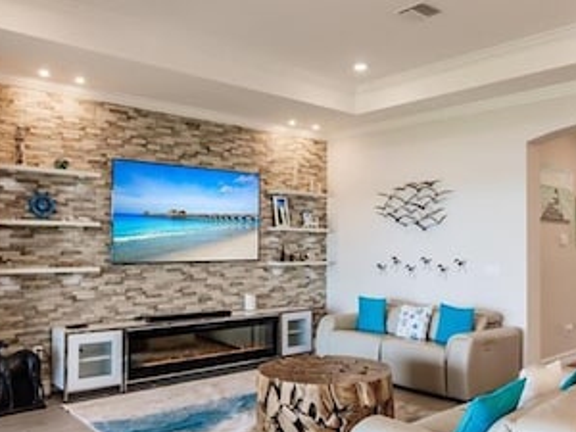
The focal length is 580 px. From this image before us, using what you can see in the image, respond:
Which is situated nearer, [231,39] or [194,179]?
[231,39]

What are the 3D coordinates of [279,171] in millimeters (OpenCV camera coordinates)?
(-97, -541, 7242)

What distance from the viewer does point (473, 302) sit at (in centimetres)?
600

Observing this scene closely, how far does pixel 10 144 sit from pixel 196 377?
2.79 m

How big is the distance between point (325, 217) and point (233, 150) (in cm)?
169

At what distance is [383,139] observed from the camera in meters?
7.09

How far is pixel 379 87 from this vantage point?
6302mm

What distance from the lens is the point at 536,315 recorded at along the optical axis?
224 inches

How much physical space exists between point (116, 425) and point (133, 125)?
2.98 metres

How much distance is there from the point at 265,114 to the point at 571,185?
148 inches

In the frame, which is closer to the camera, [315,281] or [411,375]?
[411,375]

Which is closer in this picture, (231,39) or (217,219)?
(231,39)

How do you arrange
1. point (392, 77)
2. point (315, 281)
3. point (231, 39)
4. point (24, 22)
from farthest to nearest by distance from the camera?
1. point (315, 281)
2. point (392, 77)
3. point (231, 39)
4. point (24, 22)

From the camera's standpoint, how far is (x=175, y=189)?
20.3 feet

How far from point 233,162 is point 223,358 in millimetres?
2236

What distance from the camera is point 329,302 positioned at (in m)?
7.68

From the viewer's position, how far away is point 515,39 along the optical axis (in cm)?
493

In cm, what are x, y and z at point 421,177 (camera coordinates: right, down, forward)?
(154, -43, 658)

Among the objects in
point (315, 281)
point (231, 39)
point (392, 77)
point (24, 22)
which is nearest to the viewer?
point (24, 22)

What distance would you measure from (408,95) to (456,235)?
1.59 m

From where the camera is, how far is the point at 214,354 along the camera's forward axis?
607 centimetres

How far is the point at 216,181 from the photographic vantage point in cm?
651

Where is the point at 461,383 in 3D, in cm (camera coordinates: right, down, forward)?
(154, 149, 499)
